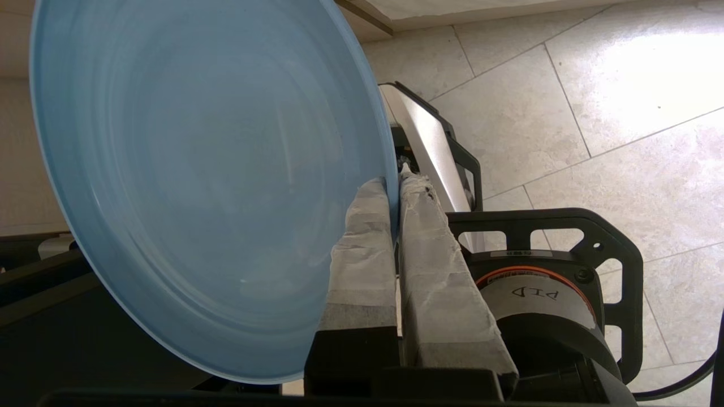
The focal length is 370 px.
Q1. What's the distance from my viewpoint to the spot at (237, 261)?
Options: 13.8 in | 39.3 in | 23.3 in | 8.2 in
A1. 8.2 in

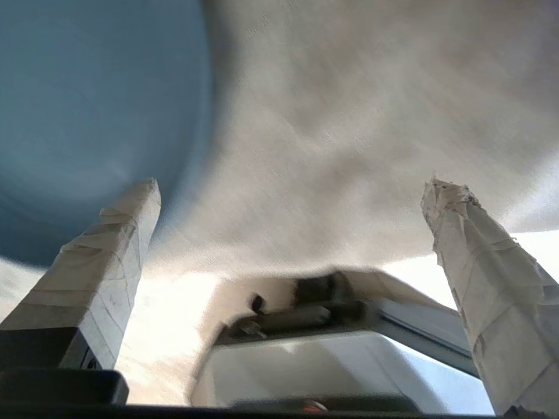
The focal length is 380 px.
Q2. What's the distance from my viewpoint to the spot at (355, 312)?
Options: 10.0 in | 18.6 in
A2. 18.6 in

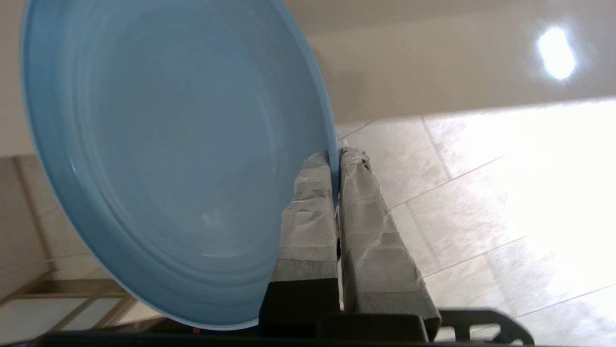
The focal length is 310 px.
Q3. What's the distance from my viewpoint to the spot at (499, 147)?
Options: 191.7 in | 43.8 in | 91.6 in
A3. 43.8 in

